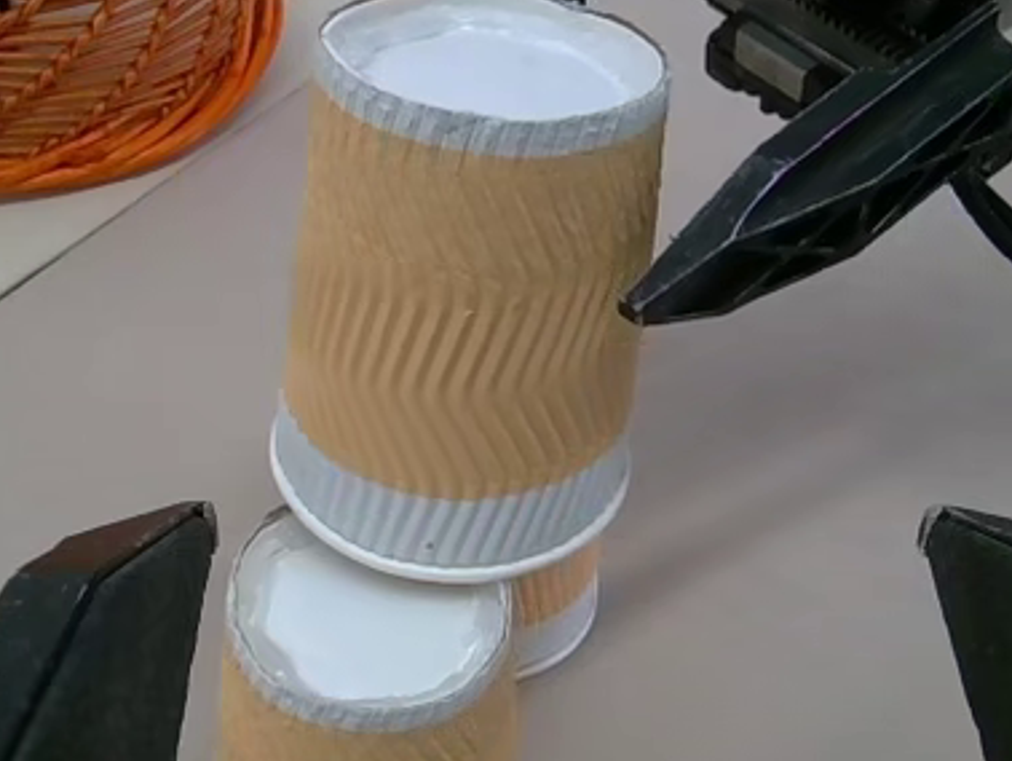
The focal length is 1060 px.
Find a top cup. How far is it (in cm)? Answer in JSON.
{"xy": [488, 116], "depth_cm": 14.4}
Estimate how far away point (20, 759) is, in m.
0.062
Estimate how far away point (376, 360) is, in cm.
16.5
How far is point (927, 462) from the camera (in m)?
0.340
